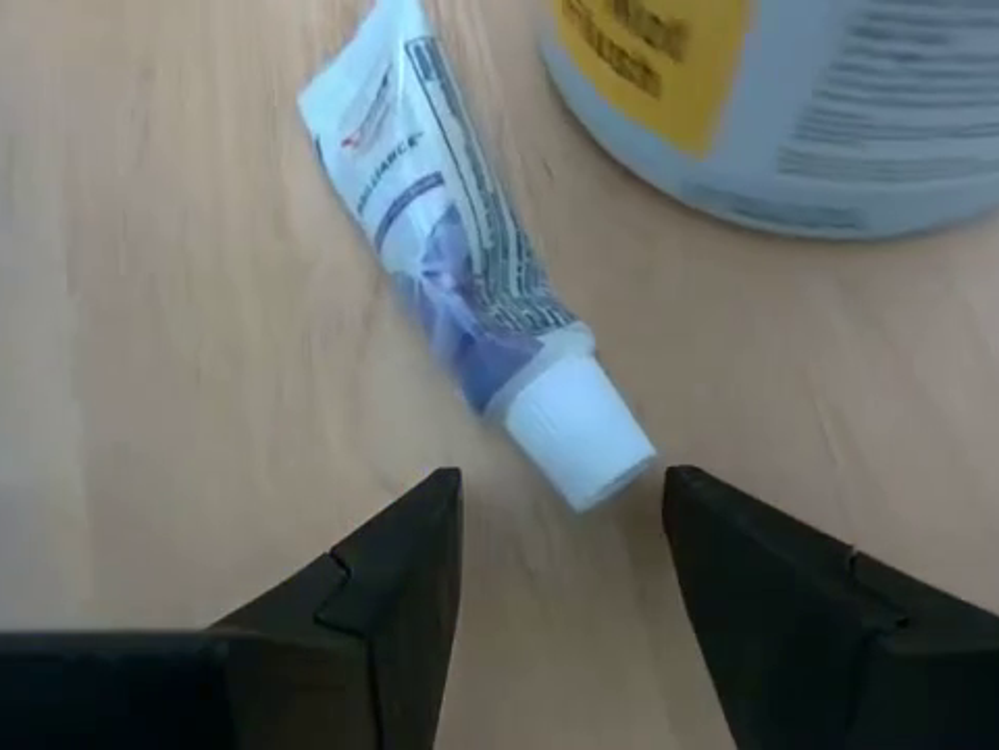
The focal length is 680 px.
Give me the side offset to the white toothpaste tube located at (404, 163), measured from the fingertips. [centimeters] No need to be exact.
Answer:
3 centimeters left
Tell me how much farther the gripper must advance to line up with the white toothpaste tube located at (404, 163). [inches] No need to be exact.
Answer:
1 inch
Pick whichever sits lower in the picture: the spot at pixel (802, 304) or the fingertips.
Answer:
the fingertips
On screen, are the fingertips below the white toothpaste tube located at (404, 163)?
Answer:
yes
